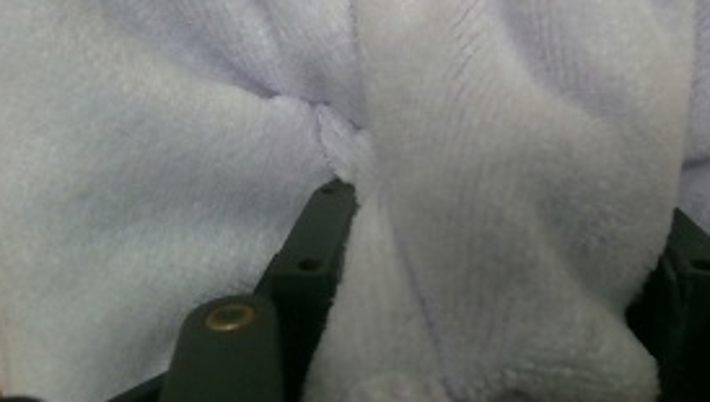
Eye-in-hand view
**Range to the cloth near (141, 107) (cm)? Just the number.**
10.0

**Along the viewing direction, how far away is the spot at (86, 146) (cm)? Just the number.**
10.0

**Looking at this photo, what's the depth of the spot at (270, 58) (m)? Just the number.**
0.102

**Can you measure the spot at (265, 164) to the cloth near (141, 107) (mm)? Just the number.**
22

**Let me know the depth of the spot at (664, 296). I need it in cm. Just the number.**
7.3

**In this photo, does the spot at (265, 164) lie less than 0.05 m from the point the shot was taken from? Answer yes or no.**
No

